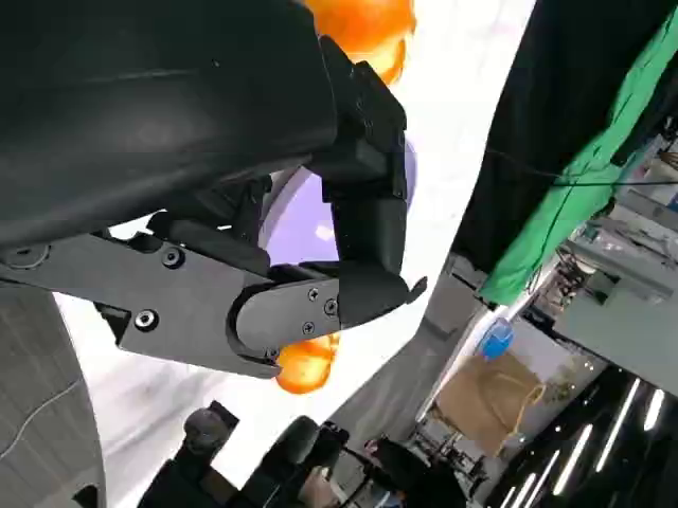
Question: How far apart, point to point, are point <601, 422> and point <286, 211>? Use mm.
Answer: 5516 mm

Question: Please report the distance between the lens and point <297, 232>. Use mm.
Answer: 343 mm

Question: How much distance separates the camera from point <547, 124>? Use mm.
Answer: 717 mm

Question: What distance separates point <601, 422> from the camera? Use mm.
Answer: 4583 mm

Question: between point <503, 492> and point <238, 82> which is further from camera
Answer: point <503, 492>

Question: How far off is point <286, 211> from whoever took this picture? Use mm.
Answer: 285 mm

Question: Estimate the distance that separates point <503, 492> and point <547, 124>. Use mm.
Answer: 5403 mm

